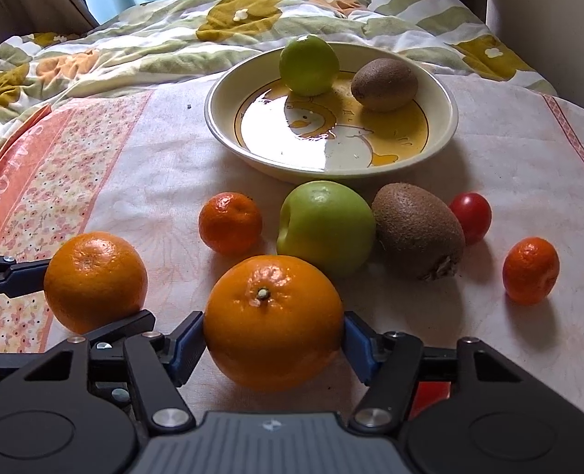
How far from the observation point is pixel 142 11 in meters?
0.99

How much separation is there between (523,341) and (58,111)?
534 millimetres

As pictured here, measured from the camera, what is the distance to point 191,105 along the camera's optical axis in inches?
12.42

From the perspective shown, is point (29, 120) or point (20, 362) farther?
point (29, 120)

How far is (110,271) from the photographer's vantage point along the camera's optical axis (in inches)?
5.90

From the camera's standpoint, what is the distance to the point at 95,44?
92.4 cm

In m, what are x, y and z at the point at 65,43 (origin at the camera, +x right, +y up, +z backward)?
(-0.875, 0.771, -0.974)

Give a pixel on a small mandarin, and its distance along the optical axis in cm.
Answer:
(229, 222), 19.0 cm

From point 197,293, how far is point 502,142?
280mm

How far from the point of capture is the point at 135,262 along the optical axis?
0.16 m

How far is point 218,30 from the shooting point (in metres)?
0.81

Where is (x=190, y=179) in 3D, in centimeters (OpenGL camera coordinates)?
(-7.7, 4.4, -25.2)

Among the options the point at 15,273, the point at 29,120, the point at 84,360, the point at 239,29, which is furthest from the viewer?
the point at 239,29

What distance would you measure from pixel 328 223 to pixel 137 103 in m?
0.29

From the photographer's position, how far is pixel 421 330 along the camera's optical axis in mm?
173

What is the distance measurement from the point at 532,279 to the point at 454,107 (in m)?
0.15

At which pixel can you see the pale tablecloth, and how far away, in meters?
(520, 174), 0.237 meters

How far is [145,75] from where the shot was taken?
2.381ft

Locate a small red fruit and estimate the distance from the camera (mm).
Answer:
(471, 216), 186 mm

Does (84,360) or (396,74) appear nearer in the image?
(84,360)
